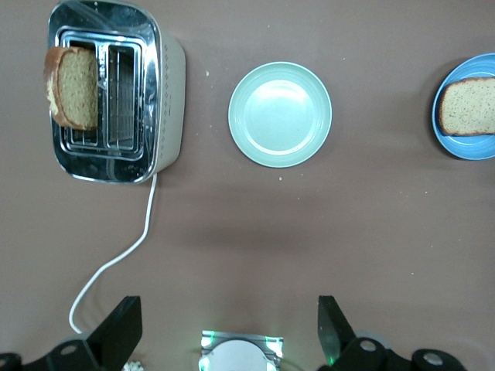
Question: Does the slice at pixel (71,77) have to shift right or left so it's in the horizontal middle of the photo?
Answer: right

Question: The toaster at pixel (134,143) must be brought in line with the gripper. Does it move left or right in the image?
Answer: right

Question: Which way, up or down in the image, would the slice at pixel (71,77) have to slide to end up at the toaster at pixel (134,143)?
Answer: down

